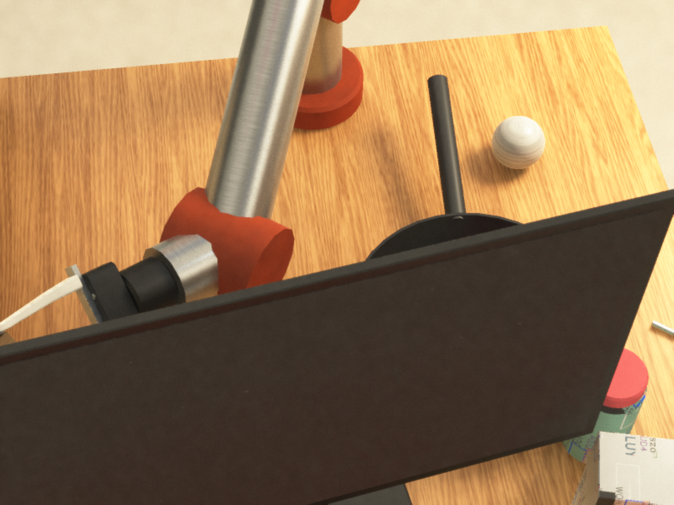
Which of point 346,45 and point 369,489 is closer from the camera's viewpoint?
point 369,489

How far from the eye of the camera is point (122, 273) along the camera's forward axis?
1115mm

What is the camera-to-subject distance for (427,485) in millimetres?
1152

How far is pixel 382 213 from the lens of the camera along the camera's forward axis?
1.337 metres

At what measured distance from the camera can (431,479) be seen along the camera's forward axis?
1156mm

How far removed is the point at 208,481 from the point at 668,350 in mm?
522

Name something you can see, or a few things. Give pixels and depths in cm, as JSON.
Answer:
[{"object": "ball", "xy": [518, 142], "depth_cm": 133.3}]

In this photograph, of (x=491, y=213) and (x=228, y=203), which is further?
(x=491, y=213)

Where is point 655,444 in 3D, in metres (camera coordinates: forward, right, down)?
(1.008, 0.252, 0.152)

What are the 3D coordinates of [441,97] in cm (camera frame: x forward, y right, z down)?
(134.1, 11.0, -16.4)

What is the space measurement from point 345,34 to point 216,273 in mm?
1469

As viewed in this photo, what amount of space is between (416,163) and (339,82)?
0.126 meters

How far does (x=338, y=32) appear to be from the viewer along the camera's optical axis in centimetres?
133.6

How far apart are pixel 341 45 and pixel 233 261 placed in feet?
1.111

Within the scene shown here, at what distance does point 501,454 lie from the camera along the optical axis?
1.054 metres

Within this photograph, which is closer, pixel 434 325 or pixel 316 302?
pixel 316 302

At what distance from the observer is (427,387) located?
92.1 centimetres

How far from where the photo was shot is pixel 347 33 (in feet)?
8.306
